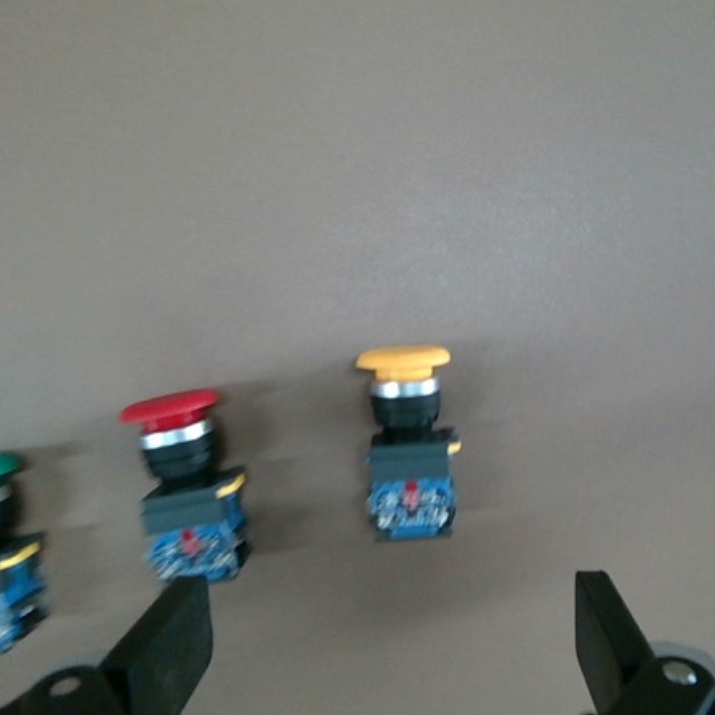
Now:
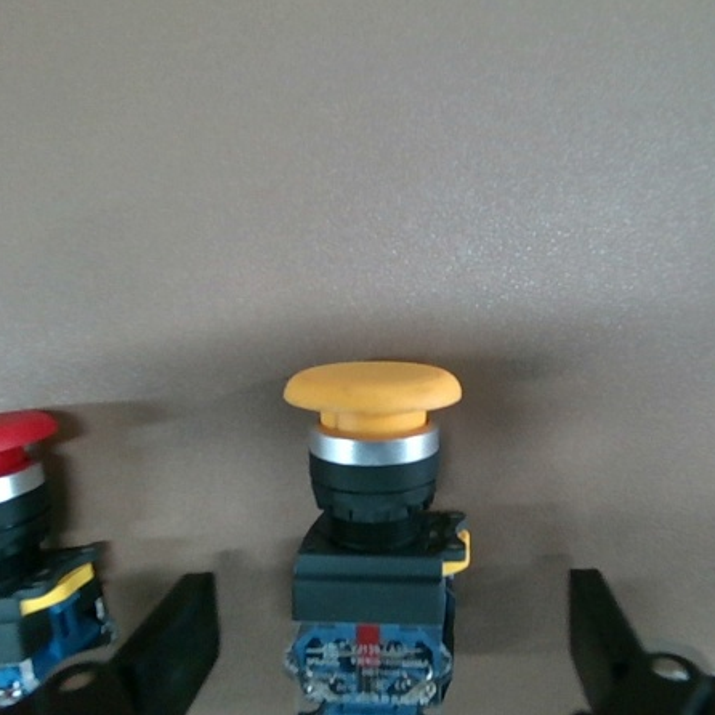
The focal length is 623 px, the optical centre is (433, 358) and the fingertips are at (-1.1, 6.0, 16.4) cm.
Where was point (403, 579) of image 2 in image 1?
[428, 456]
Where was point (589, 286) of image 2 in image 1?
[512, 297]
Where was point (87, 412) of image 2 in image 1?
[230, 389]
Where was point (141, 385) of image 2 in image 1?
[261, 370]
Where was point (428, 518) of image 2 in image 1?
[436, 430]
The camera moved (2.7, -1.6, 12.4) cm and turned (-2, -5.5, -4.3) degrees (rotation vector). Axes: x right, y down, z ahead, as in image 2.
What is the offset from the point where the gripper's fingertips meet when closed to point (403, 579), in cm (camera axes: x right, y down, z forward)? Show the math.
In image 1: (428, 456)
Lens distortion: small
Corrected for the turn = (428, 456) rotated by (2, 5.5, 4.3) degrees = (481, 436)
Parallax in y = 436 − 579 = -143 px
Pixels from centre = 436 − 358 = 78 px
Depth = (focal length × move down − pixels from centre × move ahead) / parallax = (623 × (-1.6) − 78 × 12.4) / (-143) = (-996.8 − 967.2) / (-143) = -1964 / (-143) = 13.7 cm
Right of the camera = (x − centre x) × depth / focal length = (403 − 433) × 13.7 / 623 = -0.7 cm
Down from the camera = (y − centre y) × depth / focal length = (579 − 358) × 13.7 / 623 = 4.9 cm
Offset = (right, down, depth) − fingertips = (-0.7, 4.9, 13.7) − (-1.1, 6.0, 16.4) = (0.4, -1.1, -2.7) cm
Would the fingertips close on that exact spot? maybe
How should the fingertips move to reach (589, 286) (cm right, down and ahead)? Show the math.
In image 1: (512, 297)
Lens distortion: small, but the parallax is too slight for a reliable depth
Depth by eye ≈ 15.5 cm
Right of the camera = (x − centre x) × depth / focal length = (589 − 433) × 15.5 / 623 = 3.9 cm
Down from the camera = (y − centre y) × depth / focal length = (286 − 358) × 15.5 / 623 = -1.8 cm
Offset = (right, down, depth) − fingertips = (3.9, -1.8, 15.5) − (-1.1, 6.0, 16.4) = (5.0, -7.8, -0.9) cm
Would the fingertips close on that exact spot? no
